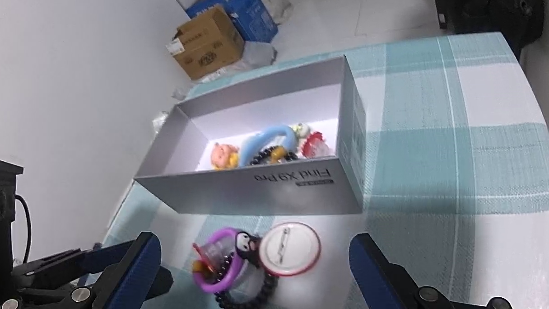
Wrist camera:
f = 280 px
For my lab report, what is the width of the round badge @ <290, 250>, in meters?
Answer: roughly 0.042 m
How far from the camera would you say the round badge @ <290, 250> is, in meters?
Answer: roughly 0.182 m
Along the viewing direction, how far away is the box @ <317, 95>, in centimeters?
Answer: roughly 22.7 cm
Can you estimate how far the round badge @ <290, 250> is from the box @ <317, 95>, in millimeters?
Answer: roughly 127 mm
